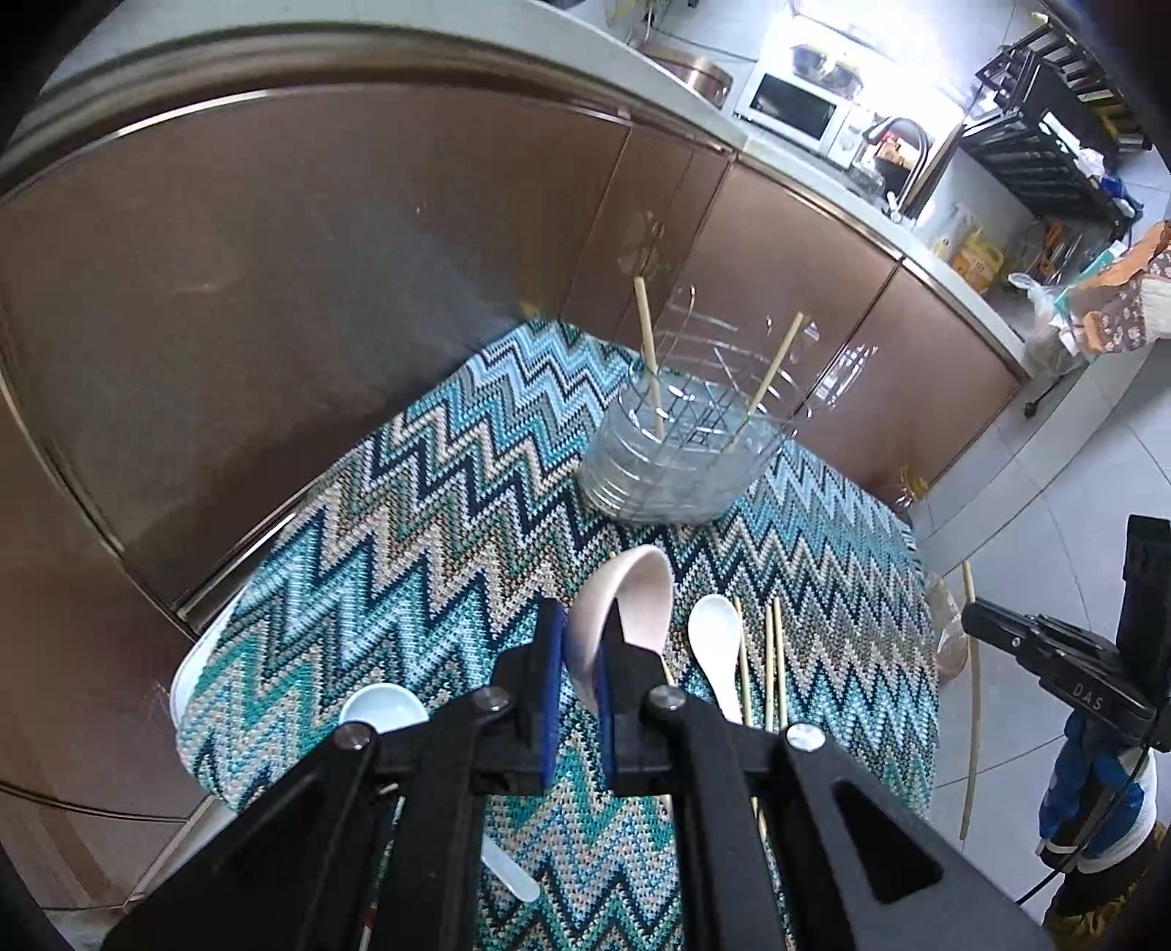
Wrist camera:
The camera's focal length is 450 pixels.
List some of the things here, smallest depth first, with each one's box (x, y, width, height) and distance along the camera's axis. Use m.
white spoon: [339, 683, 201, 220], 0.202 m
metal wire basket: [577, 288, 230, 235], 0.287 m
white spoon: [688, 594, 54, 129], 0.305 m

